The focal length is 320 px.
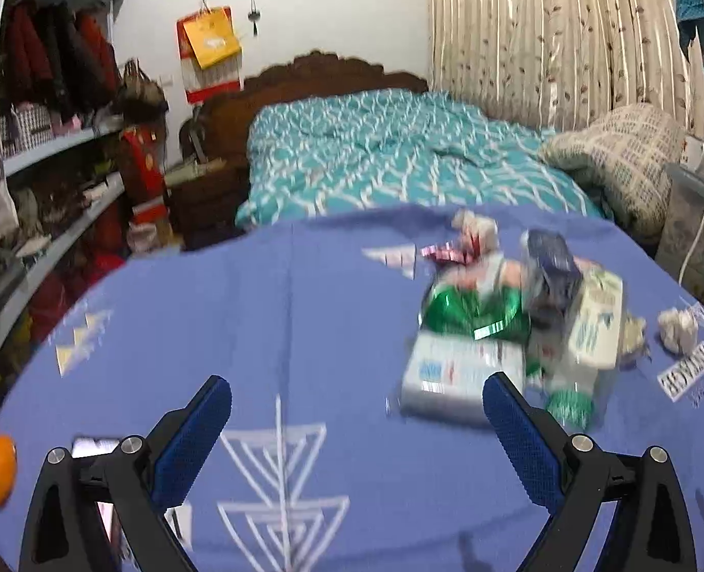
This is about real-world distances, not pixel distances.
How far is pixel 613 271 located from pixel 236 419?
1.798 ft

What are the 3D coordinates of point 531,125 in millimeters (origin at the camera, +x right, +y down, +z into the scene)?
(989, -902, 1380)

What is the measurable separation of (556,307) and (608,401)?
113 mm

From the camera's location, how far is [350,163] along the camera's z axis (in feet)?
3.380

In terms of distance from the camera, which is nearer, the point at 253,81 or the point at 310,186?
the point at 310,186

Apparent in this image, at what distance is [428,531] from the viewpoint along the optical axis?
15.1 centimetres

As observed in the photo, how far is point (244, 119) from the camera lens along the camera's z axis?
68.96 inches

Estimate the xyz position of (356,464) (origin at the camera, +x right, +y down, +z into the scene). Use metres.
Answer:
(0.002, 0.127, 0.198)

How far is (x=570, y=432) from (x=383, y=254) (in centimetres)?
35.6

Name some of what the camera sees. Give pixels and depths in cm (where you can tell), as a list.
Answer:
- crumpled white paper ball (680, 329)
- teal quilt (398, 154): 106.9 cm
- blue patterned tablecloth (276, 318): 34.1 cm

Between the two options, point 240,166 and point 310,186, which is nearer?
point 310,186

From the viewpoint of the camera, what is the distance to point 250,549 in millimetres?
142

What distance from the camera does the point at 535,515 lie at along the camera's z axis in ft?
0.466

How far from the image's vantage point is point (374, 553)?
14.2 cm

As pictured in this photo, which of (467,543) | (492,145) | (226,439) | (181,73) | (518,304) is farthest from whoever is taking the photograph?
(181,73)

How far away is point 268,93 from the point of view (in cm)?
173.4

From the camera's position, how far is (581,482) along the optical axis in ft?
0.150

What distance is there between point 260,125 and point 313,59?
2.069 ft
